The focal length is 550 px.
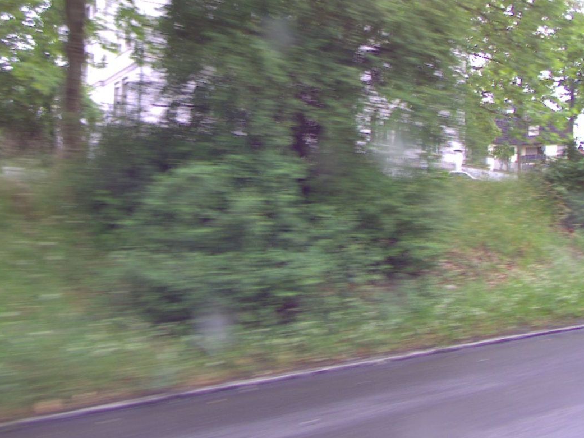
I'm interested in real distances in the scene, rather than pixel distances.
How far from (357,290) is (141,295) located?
112 inches

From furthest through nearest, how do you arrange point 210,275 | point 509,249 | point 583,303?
point 509,249, point 583,303, point 210,275

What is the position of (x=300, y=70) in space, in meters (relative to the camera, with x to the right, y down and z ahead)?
(0.10, -1.96, 7.62)

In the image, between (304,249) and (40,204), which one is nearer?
(304,249)

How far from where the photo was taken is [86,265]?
281 inches

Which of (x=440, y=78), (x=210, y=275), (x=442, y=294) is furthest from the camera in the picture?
(x=440, y=78)

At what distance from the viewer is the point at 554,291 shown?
9.61 meters

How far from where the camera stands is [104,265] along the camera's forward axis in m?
6.99

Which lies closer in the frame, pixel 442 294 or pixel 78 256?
pixel 78 256

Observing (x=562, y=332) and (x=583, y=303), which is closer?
(x=562, y=332)

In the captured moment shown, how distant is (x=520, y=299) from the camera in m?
9.17

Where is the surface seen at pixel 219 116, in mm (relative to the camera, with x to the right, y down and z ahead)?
(-1000, -1346, 7456)

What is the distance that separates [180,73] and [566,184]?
518 inches

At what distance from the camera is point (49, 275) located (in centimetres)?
650

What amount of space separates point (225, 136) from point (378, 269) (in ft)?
10.2

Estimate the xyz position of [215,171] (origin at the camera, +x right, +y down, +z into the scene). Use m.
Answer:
(-0.95, -0.57, 6.77)

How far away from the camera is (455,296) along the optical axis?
8587 millimetres

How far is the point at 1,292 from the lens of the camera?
6055mm

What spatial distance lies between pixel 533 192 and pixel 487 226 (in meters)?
3.47

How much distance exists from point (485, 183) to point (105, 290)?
12.7m

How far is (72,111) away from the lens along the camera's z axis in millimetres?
10176

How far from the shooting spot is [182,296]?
5.67 m

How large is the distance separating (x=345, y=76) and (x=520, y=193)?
1025 centimetres
